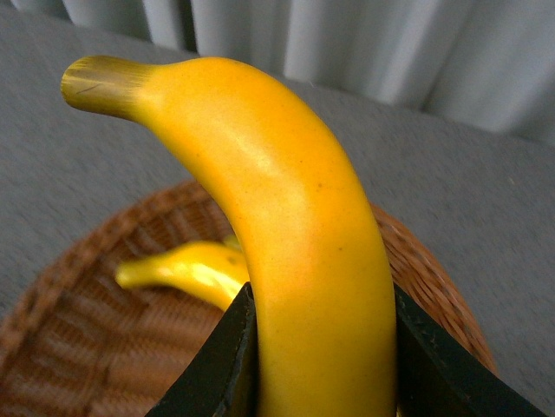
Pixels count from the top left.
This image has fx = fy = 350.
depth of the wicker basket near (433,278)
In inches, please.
8.3

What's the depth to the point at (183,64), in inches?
3.9

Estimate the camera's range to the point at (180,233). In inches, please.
9.3

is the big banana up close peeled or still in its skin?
it's unpeeled, with its skin still on.

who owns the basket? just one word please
unknown

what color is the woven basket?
the basket is brown.

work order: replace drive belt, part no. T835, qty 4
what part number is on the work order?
part no. T835

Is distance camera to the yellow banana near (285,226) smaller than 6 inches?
yes

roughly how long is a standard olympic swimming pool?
an olympic swimming pool is 50 meters long.

